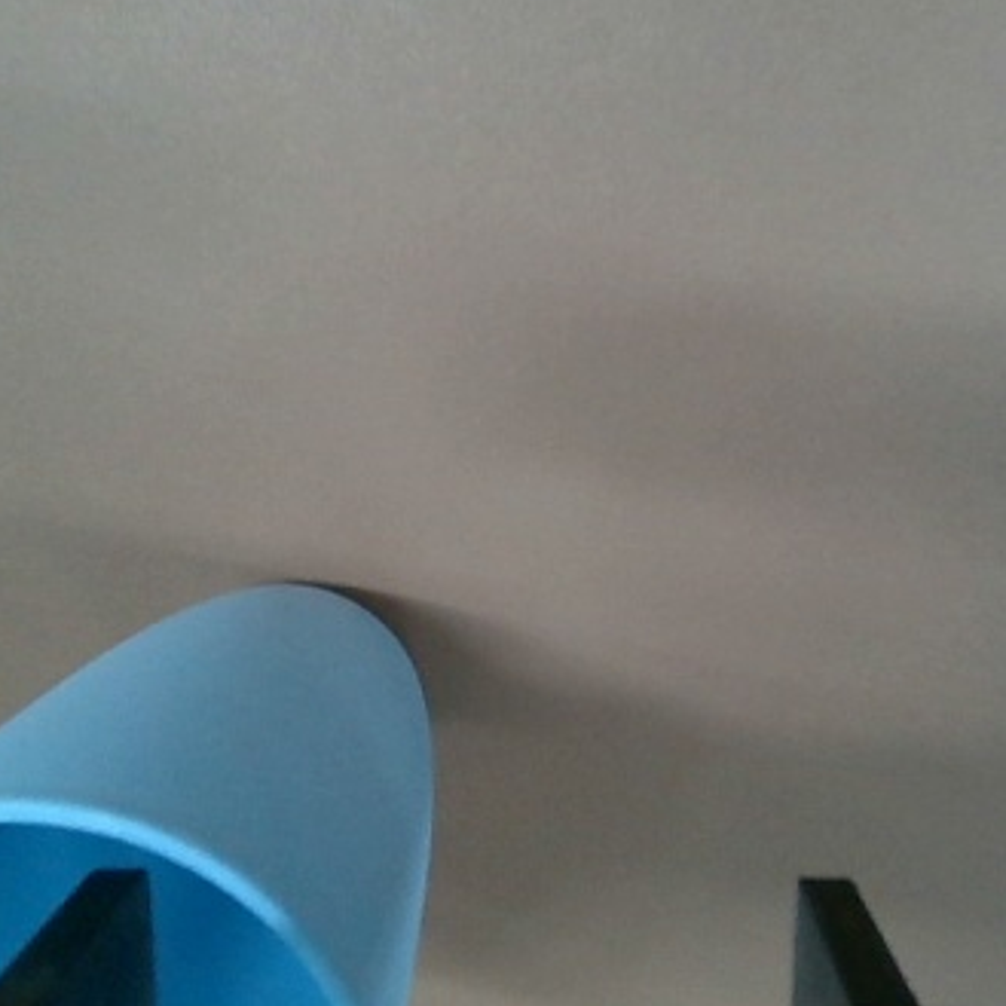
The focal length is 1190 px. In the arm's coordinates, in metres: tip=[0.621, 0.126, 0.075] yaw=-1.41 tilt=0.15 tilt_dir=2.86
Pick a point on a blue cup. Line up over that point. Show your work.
Blue cup: at (236, 753)
Where the gripper would land: (528, 684)
Gap right in the picture ≈ -0.031 m
Gap up in the picture ≈ 0.025 m (measured parallel to the ground, though from here the point appears below the landing spot)
Picture right, in the arm's axes = (cos(yaw), sin(yaw)) = (cos(-1.41), sin(-1.41)) = (0.160, -0.987)
Picture up, in the arm's axes = (-sin(yaw), cos(yaw)) = (0.987, 0.160)
Move = gap right × picture right + gap up × picture up = -0.031 × (0.160, -0.987) + 0.025 × (0.987, 0.160) = (0.020, 0.035) m
Goal = tip + move = (0.621, 0.126) + (0.020, 0.035) = (0.641, 0.161) m
Distance to move = √(0.020² + 0.035²) = 0.040 m
Already lined up (within 0.02 m)? 0.040 ≥ 0.02, so no
